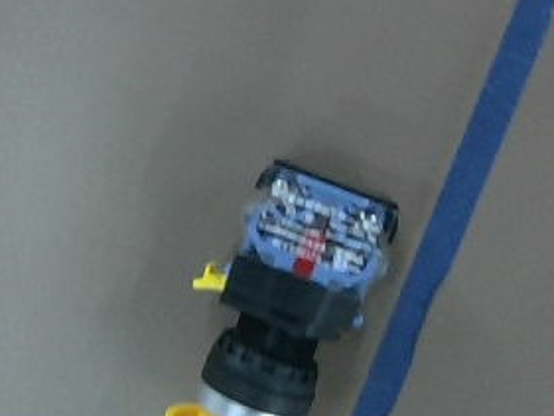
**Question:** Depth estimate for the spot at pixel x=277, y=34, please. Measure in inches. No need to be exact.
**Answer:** 10 inches

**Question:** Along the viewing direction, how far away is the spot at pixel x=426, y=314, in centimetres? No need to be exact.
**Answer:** 25 centimetres

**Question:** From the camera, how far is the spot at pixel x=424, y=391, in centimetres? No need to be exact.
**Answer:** 25 centimetres

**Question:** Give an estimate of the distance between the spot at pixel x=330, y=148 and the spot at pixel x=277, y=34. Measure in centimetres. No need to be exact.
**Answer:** 3 centimetres

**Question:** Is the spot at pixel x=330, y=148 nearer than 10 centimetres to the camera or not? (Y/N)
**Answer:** N

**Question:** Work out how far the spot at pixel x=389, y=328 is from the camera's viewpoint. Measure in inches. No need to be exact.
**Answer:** 10 inches

